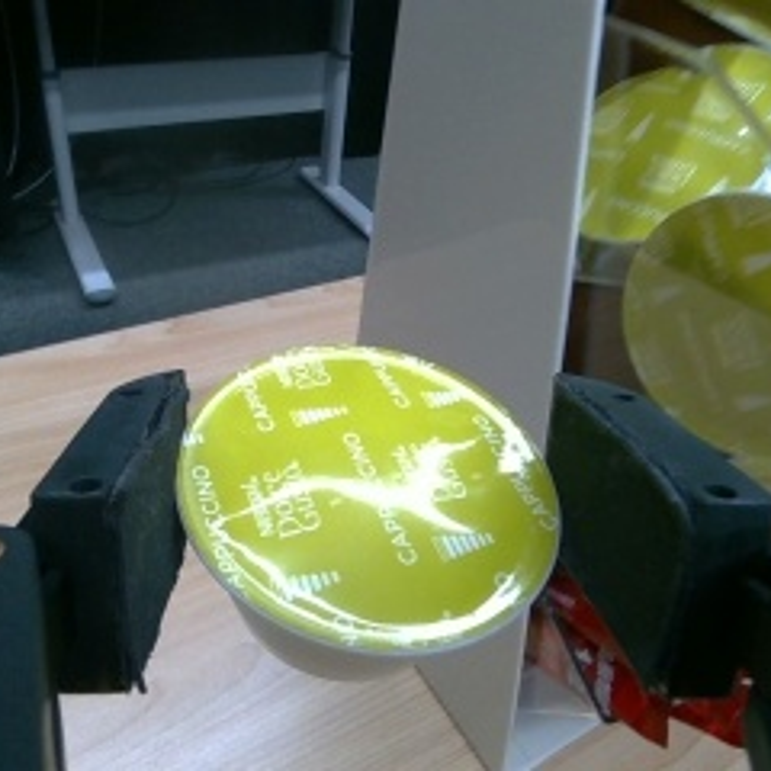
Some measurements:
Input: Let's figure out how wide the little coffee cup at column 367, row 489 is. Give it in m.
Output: around 0.048 m
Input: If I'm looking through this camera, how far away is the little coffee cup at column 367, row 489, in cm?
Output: around 8.9 cm
